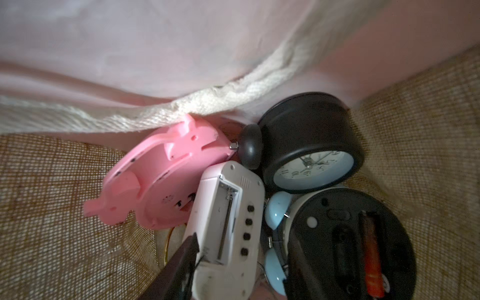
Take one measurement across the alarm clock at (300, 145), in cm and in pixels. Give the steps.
Actual size ≈ 7.0 cm
Endpoints: (261, 161), (350, 125)
Size in pixels = √((350 − 261)² + (161 − 125)²) = 96 px
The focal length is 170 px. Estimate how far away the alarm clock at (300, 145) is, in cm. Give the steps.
Depth = focal length × actual size / size in pixels = 170 × 7.0 / 96 = 12.4 cm
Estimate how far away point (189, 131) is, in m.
0.103
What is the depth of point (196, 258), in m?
0.095
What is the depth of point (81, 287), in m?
0.116
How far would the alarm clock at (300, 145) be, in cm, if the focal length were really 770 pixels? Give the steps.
Depth = focal length × actual size / size in pixels = 770 × 7.0 / 96 = 56.1 cm
